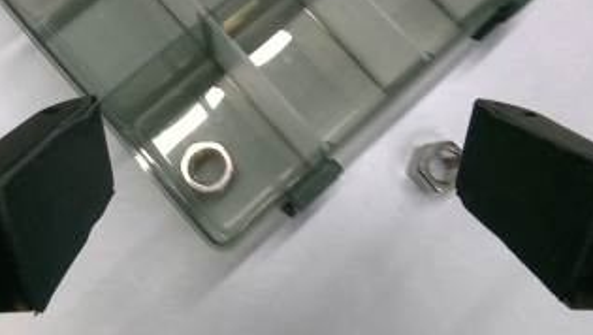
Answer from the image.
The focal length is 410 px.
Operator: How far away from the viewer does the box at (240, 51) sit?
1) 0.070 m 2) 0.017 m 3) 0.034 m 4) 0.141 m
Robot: 4)
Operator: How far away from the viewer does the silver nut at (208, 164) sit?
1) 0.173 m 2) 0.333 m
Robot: 1)
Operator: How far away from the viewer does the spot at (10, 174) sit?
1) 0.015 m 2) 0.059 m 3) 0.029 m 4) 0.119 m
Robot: 2)
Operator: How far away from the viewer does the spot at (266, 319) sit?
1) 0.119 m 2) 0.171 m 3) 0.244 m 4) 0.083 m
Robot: 2)
